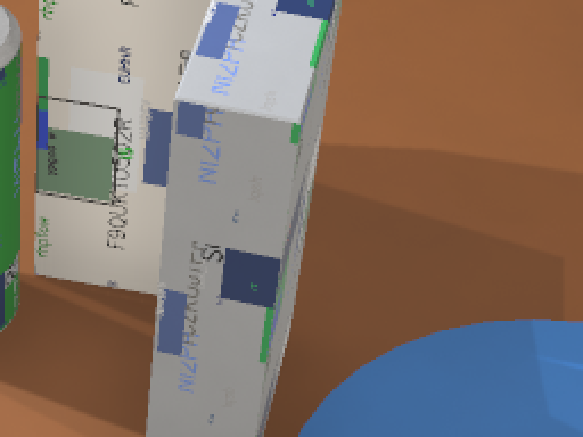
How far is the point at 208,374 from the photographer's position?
0.581 metres

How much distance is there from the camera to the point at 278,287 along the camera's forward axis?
0.559 m

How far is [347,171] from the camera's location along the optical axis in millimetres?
765

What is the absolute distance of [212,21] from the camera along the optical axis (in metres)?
0.538

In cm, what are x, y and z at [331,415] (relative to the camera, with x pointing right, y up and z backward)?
(1.4, -7.1, -63.5)

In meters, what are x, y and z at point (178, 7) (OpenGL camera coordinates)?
(-0.039, 0.072, -0.603)

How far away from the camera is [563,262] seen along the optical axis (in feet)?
2.416

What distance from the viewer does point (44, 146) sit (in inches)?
25.64

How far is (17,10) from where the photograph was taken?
2.716 feet

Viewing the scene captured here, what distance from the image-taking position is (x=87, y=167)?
2.150 feet

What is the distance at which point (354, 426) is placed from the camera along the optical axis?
2.085 ft
